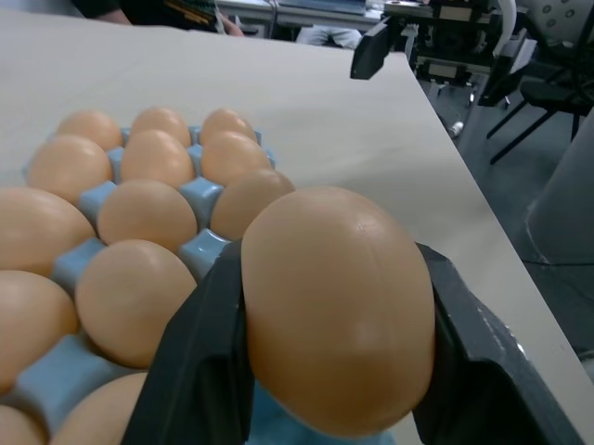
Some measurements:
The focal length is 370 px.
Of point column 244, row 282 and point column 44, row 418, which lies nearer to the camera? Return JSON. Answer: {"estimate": "point column 244, row 282"}
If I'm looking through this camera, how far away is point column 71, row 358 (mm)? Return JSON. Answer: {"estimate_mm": 114}
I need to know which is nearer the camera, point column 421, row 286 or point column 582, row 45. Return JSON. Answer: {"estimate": "point column 421, row 286"}
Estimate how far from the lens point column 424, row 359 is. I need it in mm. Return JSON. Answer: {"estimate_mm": 63}
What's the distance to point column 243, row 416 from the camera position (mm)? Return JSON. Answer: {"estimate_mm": 67}
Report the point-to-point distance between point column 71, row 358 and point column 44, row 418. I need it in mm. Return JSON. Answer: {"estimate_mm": 17}
